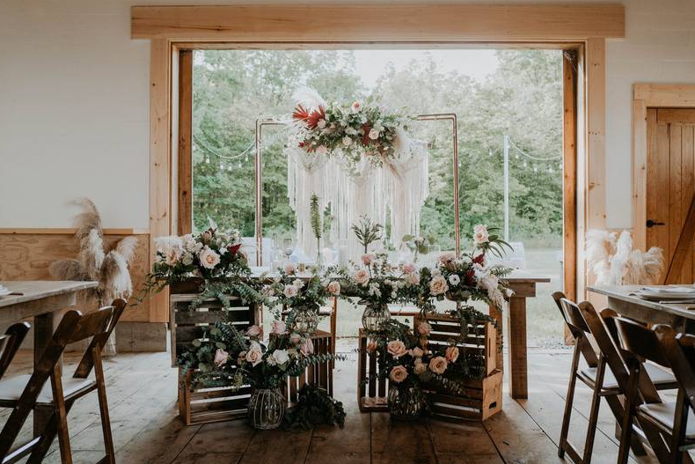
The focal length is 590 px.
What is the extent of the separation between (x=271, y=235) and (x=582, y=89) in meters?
4.03

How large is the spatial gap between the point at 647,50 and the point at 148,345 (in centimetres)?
462

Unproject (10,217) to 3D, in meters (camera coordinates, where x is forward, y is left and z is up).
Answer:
(4.80, 2.69, 0.11)

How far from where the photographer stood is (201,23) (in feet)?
15.5

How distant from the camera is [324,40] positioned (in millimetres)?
4744

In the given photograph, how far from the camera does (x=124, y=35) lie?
15.8 feet

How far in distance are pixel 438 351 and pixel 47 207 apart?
3465mm

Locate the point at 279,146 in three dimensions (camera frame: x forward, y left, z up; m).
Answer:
(7.56, 0.86, 1.09)

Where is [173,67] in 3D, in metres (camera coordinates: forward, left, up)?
(4.90, 1.43, 1.35)

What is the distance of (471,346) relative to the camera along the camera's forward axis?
3024 millimetres

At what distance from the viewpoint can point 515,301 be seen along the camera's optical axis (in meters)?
3.38

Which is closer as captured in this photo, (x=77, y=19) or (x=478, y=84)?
(x=77, y=19)

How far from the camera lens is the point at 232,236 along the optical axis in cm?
303

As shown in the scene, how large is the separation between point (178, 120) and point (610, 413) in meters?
3.89

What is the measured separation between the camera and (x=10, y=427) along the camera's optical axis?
2.04 meters

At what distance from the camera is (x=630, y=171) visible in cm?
468

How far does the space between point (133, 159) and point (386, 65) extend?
4.80 metres

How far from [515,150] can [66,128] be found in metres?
6.11

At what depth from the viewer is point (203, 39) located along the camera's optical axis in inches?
187

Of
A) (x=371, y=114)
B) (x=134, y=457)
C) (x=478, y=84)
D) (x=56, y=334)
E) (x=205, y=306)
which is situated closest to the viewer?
(x=56, y=334)

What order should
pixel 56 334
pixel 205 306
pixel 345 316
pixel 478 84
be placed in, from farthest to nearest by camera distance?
pixel 478 84, pixel 345 316, pixel 205 306, pixel 56 334

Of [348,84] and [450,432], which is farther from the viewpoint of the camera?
[348,84]
